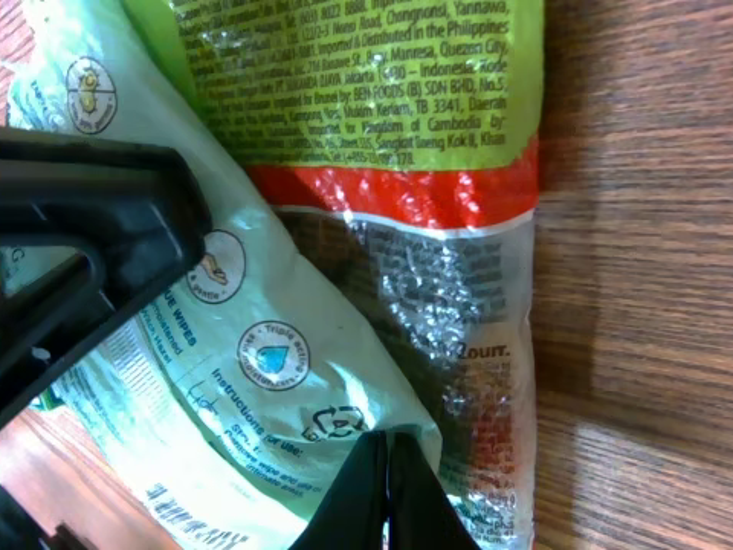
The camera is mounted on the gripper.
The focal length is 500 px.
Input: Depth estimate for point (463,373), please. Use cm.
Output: 8.1 centimeters
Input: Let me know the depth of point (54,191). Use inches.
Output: 2.7 inches
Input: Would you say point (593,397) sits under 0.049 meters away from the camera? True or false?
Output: false
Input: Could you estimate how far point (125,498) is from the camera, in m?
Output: 0.311 meters
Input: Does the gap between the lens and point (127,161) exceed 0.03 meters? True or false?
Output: true
